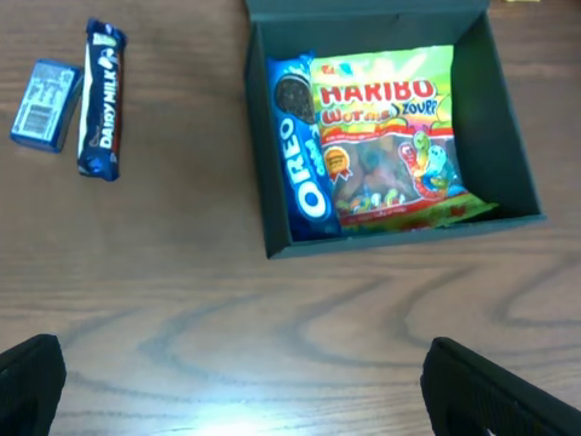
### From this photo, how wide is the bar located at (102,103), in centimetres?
The breadth of the bar located at (102,103) is about 3.4cm.

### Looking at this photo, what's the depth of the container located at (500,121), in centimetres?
The container located at (500,121) appears at a camera distance of 31.8cm.

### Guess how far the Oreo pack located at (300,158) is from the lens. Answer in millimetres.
From the lens, the Oreo pack located at (300,158) is about 321mm away.

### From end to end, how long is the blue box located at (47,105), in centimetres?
Taking its longest dimension, the blue box located at (47,105) measures about 8.0cm.

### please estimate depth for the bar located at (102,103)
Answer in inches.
The bar located at (102,103) has a depth from the camera of 13.3in.

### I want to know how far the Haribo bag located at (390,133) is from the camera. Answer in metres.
The z-distance from the camera to the Haribo bag located at (390,133) is 0.356m.

